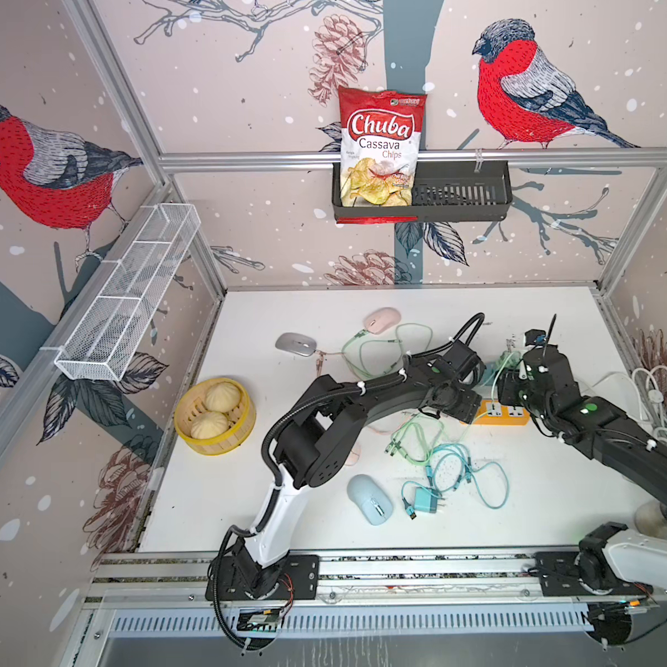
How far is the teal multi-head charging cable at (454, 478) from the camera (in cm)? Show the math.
True span ≈ 22.8 cm
Opposite edges: (401, 485), (506, 471)
Apparent span = sqrt((506 - 401)^2 + (485 - 471)^2) = 106 px
Focal length ≈ 400 px
Distance from the camera = focal length * true span / apparent span = 400 * 22.8 / 106 = 86.0 cm
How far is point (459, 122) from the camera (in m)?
0.916
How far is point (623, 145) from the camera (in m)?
0.950
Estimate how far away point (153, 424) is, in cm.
95.2
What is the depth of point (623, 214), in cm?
108.3
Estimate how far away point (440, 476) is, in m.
0.867
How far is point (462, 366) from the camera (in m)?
0.767
